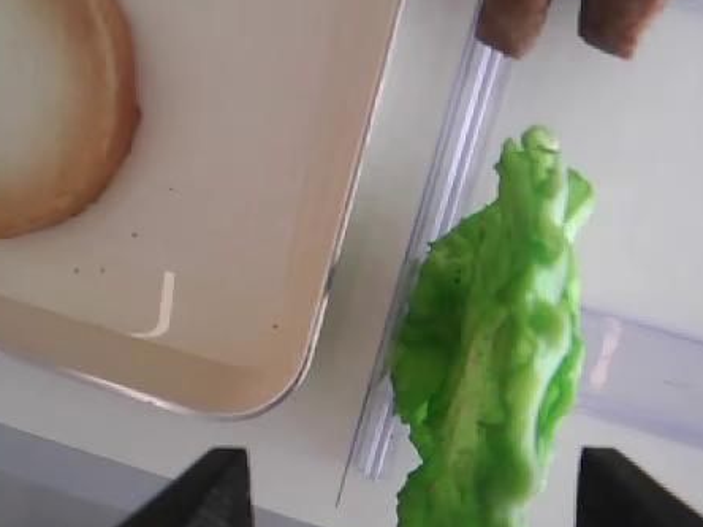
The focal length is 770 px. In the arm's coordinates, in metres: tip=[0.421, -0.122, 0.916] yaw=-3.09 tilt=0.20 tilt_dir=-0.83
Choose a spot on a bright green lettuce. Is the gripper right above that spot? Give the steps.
Bright green lettuce: at (490, 345)
Where the gripper would land: (459, 335)
Gap right in the picture ≈ 0.011 m
Gap up in the picture ≈ 0.019 m
Picture right, in the arm's axes = (cos(yaw), sin(yaw)) = (cos(-3.09), sin(-3.09)) = (-0.999, -0.052)
Picture up, in the arm's axes = (-sin(yaw), cos(yaw)) = (0.052, -0.999)
Move = gap right * picture right + gap up * picture up = 0.011 * (-0.999, -0.052) + 0.019 * (0.052, -0.999) = (-0.010, -0.020) m
New position = tip + move = (0.421, -0.122) + (-0.010, -0.020) = (0.411, -0.142) m
Distance to move = sqrt((-0.010)^2 + (-0.020)^2) = 0.022 m
Lined up (within 0.02 m)? 0.022 >= 0.02, so no
